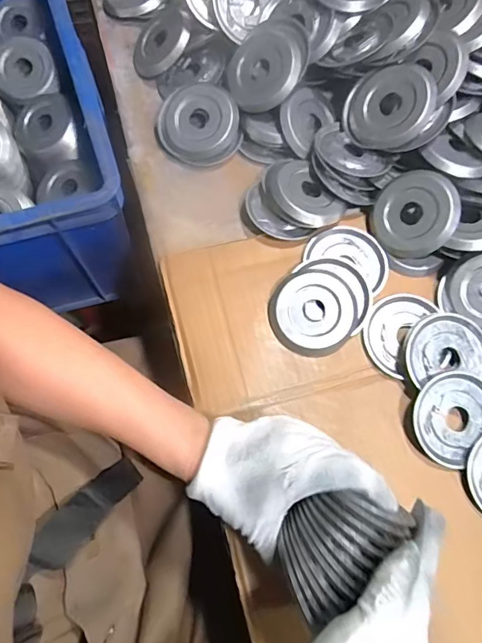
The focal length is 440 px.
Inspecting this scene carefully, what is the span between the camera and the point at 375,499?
1.004ft

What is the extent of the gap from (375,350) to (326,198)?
167 millimetres

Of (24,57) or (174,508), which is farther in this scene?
(24,57)

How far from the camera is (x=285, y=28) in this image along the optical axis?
482 millimetres

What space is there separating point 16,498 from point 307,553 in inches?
7.83

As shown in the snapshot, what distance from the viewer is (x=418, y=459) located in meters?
0.410

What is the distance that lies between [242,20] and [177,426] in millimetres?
453

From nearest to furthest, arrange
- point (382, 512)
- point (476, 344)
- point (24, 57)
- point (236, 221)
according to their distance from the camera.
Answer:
point (382, 512), point (476, 344), point (236, 221), point (24, 57)

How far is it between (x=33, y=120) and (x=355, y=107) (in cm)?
38.9

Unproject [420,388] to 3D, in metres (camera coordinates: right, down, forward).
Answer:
(0.167, 0.062, 0.411)

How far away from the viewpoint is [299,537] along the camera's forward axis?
1.056 feet

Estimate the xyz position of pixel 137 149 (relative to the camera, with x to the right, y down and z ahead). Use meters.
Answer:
(-0.120, -0.199, 0.510)

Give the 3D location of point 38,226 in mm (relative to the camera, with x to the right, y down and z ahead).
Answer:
(-209, -97, 456)

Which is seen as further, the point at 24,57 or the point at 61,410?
the point at 24,57

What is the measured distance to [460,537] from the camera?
40.4 cm

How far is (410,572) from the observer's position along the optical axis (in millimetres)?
286

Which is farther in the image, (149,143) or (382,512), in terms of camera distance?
(149,143)

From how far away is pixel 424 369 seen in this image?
41.9 cm

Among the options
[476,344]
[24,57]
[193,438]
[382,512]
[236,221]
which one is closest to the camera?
[382,512]

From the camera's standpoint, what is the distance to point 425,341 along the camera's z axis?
0.426m

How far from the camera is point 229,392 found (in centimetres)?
42.6

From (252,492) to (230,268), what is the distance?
0.751 feet

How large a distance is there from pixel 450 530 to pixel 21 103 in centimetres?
67.3
